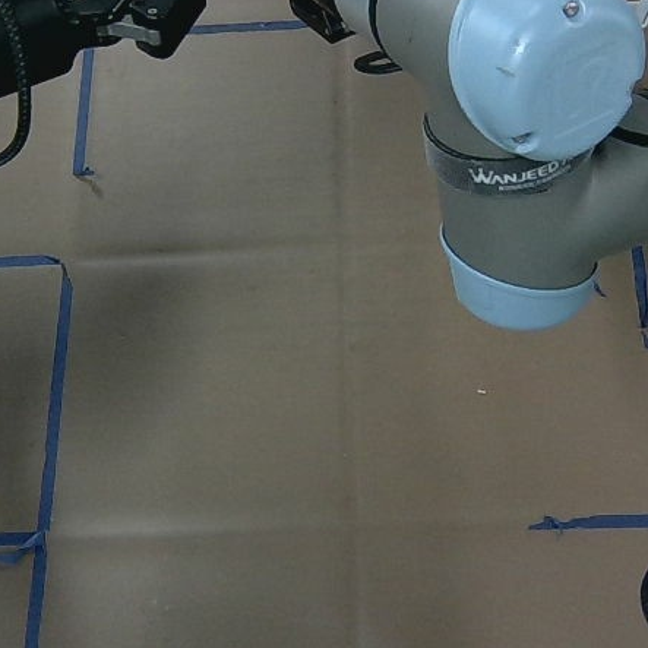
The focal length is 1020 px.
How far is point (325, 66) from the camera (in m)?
0.961
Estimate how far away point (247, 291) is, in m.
0.872
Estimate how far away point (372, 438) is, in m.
0.814
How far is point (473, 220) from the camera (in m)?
0.481
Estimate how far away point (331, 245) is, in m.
0.890
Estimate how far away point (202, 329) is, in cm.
86.2
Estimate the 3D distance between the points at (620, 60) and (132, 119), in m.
0.616
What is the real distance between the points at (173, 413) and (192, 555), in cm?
11.5
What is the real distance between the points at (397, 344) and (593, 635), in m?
0.264
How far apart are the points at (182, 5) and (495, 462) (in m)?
0.438
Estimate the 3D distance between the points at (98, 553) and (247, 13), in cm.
51.9
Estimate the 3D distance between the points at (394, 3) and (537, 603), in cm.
49.3
